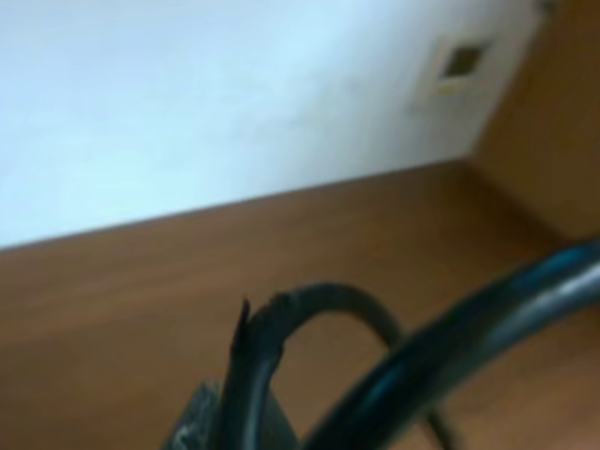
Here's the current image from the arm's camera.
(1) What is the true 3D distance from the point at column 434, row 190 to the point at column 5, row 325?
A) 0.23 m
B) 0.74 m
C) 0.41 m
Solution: B
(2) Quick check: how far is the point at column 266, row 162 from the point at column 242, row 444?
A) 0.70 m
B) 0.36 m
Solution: A
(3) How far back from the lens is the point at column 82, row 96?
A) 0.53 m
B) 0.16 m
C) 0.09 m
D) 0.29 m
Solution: A
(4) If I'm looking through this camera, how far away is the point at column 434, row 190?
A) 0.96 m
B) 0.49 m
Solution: A
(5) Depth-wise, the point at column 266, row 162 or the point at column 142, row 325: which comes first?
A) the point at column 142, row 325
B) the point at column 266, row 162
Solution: A
